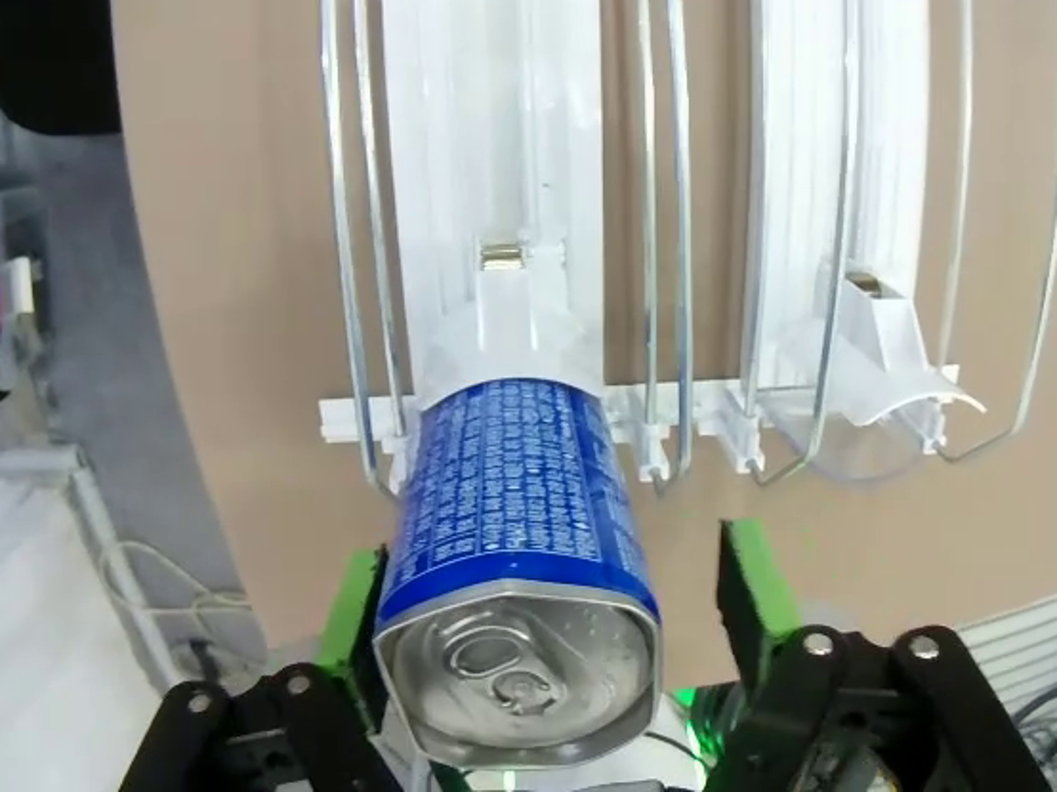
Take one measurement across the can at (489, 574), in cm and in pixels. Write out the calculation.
Physical span ≈ 4.4 cm
Edge pixels: (386, 574), (645, 574)
Apparent span = 645 − 386 = 259 px
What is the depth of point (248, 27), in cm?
18.9
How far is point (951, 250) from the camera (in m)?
0.230
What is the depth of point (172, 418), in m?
1.216
